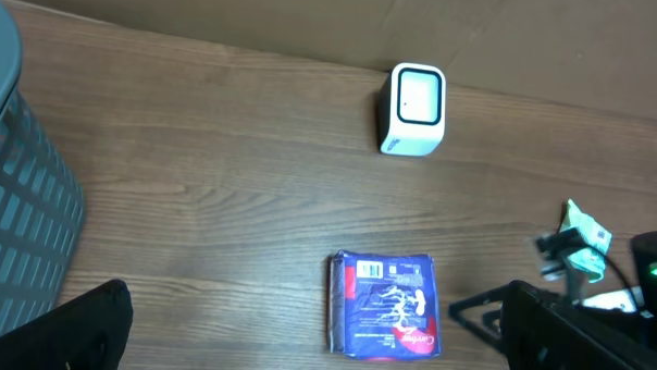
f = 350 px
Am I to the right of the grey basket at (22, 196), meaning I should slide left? Yes
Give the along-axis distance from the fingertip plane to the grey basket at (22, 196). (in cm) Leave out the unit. 17.8
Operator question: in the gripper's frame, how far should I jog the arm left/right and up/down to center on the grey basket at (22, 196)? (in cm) left: 23.6; down: 6.9
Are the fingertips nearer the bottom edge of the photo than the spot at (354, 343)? No
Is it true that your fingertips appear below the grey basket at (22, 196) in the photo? Yes
